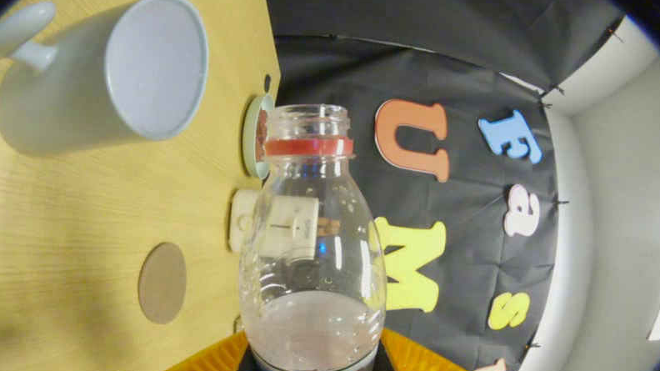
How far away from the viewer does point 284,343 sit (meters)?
Around 0.084 m
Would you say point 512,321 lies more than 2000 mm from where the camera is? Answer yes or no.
No
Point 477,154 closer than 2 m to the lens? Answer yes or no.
Yes
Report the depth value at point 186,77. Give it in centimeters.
Around 9.1 cm
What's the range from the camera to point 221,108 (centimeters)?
Around 42.7 cm
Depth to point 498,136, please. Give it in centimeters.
Around 105.5 cm
